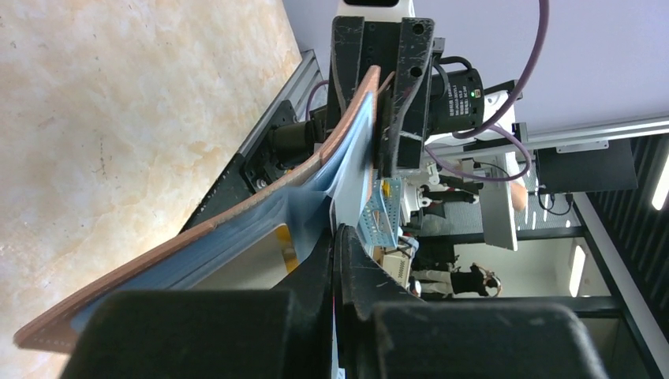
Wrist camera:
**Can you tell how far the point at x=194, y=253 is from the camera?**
0.118 meters

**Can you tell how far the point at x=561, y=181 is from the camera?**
0.860 meters

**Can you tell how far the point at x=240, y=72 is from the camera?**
0.460 meters

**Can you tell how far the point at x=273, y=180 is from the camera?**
0.494 meters

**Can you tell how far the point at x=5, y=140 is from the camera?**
0.205 meters

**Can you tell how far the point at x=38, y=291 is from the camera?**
0.214 meters

